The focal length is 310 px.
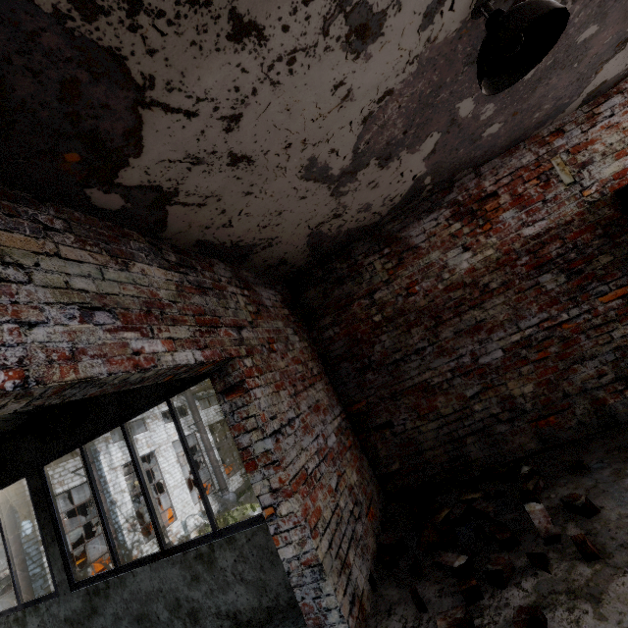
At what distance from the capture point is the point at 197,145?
1.75m

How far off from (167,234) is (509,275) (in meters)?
3.64

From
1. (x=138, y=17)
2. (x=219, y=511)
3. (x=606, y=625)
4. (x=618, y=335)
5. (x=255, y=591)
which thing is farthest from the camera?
(x=219, y=511)

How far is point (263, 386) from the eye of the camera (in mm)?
2658

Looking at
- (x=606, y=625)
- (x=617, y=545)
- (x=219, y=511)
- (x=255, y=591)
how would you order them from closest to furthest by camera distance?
1. (x=606, y=625)
2. (x=617, y=545)
3. (x=255, y=591)
4. (x=219, y=511)

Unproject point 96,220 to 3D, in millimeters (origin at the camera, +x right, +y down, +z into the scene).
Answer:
(-1309, -564, 1891)

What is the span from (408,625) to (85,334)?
2.77m

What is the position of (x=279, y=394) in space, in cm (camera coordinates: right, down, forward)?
(-31, 73, 282)

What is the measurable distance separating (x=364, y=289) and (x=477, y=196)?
5.76ft

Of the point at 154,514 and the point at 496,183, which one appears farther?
the point at 496,183

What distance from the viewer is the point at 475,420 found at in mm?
3719

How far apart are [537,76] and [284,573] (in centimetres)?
479

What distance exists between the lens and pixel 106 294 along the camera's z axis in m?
1.69

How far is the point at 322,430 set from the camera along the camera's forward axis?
3262mm

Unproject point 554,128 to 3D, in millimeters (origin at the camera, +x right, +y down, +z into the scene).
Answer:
(2757, -2128, 3594)

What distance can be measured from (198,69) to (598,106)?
438 centimetres

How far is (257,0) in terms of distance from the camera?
4.09 ft

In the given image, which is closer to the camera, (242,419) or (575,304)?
(242,419)

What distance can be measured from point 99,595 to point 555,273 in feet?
20.5

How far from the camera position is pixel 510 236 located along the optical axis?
3688mm

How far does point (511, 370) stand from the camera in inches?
143

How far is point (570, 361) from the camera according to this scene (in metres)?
3.45

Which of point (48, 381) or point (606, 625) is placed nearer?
point (48, 381)
